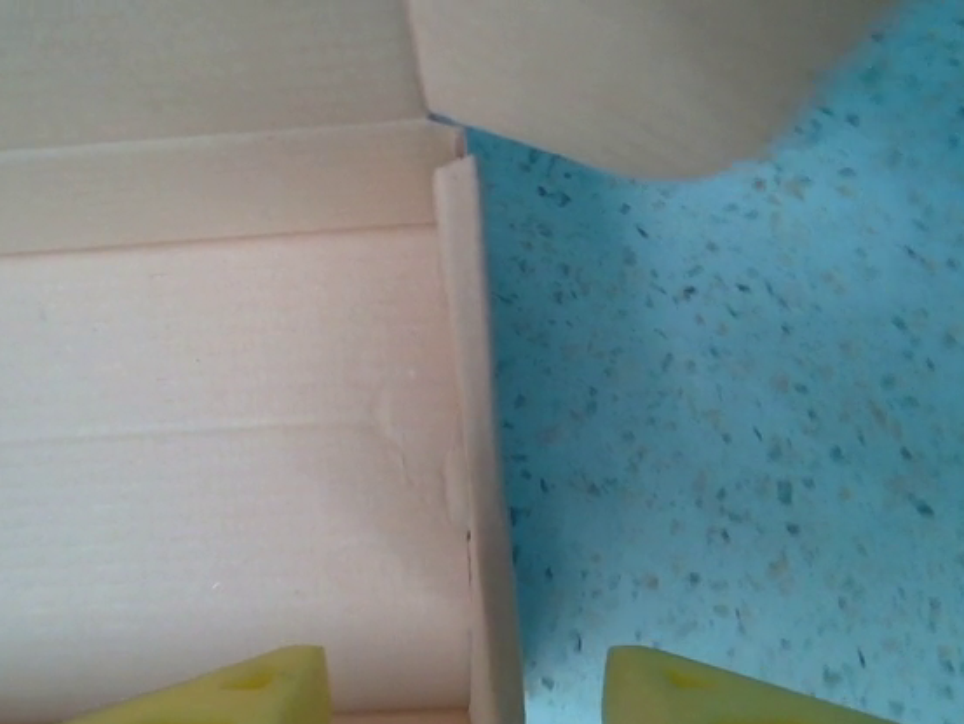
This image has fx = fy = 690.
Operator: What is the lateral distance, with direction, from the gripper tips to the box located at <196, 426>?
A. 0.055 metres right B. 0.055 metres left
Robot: B.
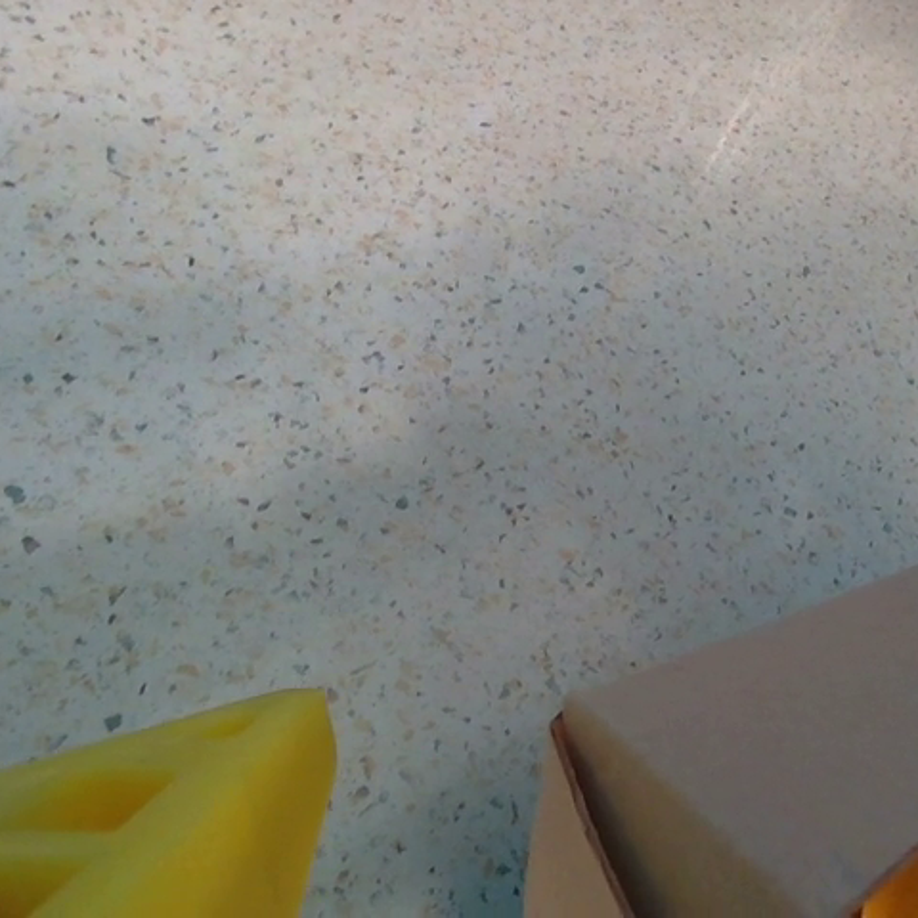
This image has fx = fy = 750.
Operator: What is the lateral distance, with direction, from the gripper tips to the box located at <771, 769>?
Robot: 0.018 metres right
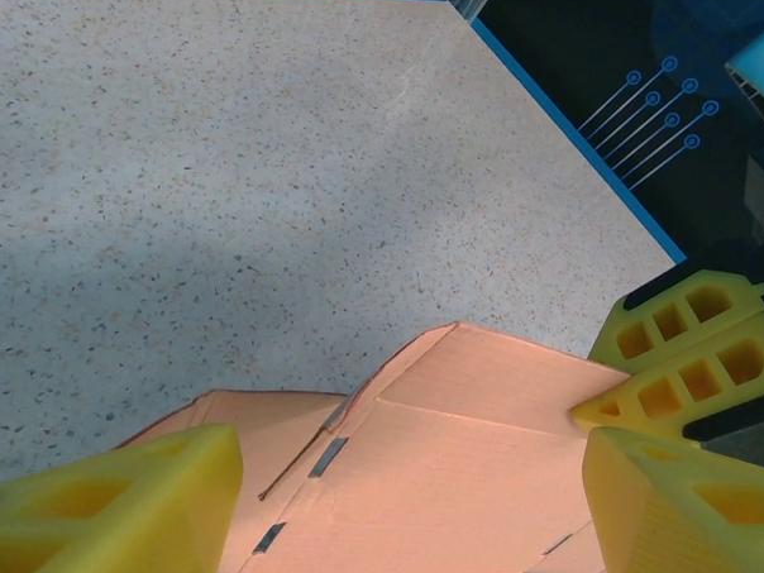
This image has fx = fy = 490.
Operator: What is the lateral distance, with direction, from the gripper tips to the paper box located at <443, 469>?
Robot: 0.011 metres right
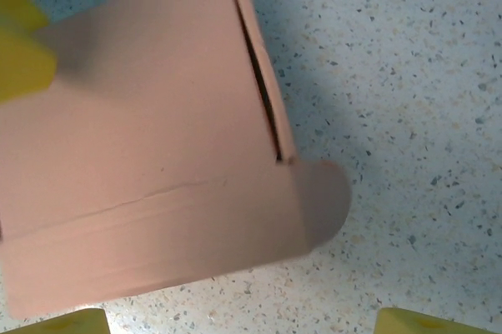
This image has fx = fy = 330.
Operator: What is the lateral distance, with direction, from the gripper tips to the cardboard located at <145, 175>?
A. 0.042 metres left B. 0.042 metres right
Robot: A.
